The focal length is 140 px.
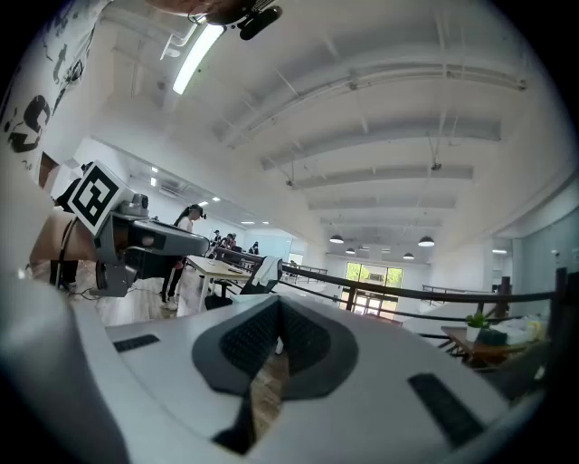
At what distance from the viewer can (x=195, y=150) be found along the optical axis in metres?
2.37

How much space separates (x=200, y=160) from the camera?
8.140 ft

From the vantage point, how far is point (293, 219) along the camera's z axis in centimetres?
492.4

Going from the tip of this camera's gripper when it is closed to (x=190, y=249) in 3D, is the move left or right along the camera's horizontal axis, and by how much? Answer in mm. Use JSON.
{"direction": "left", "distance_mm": 109}

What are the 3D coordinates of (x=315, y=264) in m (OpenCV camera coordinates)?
(1.499, 1.589, 6.231)

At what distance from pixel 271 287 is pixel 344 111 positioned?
308.0 cm

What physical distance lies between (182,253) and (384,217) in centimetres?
633.3

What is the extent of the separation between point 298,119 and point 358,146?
1.48 m

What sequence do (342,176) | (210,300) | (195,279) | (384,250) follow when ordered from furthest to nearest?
(384,250) → (342,176) → (195,279) → (210,300)

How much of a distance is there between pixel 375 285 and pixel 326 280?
53.9cm

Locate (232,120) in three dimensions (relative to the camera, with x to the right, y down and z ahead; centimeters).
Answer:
(-101.0, -221.5, 221.9)

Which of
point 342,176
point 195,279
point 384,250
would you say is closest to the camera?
point 195,279

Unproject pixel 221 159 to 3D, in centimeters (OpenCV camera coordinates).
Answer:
(-144.9, -166.4, 282.7)

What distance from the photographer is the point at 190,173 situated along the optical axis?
2361mm

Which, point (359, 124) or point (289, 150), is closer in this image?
point (359, 124)

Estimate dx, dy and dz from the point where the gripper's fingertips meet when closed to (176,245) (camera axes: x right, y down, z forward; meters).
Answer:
(-0.118, -0.036, 0.030)

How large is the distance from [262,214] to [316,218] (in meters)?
3.04

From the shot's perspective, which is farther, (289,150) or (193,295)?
(289,150)

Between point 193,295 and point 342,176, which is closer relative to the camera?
point 193,295

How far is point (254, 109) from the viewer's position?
6.272ft

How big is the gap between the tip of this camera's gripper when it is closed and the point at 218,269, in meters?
1.85

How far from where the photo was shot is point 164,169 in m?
1.98

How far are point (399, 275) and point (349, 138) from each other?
586.2cm

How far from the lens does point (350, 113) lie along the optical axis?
1.89 meters

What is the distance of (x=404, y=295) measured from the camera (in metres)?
0.95

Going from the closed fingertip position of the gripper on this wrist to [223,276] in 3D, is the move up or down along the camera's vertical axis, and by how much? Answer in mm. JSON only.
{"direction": "down", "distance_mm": 499}

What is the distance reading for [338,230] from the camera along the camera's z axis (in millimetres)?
6534
